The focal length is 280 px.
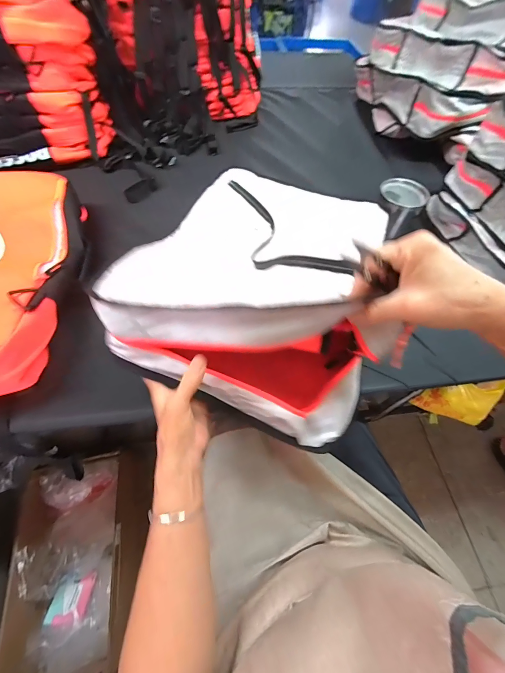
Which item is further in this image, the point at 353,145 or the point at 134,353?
the point at 353,145

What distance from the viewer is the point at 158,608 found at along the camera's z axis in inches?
10.39

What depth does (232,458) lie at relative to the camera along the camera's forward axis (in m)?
0.471

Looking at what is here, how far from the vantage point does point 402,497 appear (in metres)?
0.454

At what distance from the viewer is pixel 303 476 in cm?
47.5

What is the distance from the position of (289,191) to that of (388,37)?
75.4 centimetres

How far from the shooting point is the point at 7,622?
623 millimetres

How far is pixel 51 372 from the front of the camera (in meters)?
0.446

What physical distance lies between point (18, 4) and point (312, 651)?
1.057 m

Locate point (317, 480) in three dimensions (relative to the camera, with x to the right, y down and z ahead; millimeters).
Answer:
(109, 240, 470)

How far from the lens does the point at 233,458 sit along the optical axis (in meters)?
0.471

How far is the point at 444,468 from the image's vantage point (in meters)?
1.123

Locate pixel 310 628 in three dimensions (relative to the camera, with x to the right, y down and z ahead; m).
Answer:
(0.048, 0.240, 0.233)

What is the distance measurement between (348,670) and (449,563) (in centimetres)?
27.8

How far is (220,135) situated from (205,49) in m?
0.204

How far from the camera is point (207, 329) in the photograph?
0.984ft

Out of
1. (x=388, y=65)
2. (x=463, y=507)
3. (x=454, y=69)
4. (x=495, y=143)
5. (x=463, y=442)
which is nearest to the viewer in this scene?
(x=495, y=143)

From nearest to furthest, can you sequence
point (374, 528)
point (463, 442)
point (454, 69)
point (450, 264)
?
1. point (450, 264)
2. point (374, 528)
3. point (454, 69)
4. point (463, 442)

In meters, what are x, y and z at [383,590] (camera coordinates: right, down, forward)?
(0.104, 0.203, 0.225)

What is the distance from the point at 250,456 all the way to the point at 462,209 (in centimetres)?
69.9

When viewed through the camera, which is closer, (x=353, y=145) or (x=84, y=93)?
(x=84, y=93)

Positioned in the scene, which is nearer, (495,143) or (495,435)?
(495,143)

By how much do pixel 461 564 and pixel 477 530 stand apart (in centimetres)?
13.6
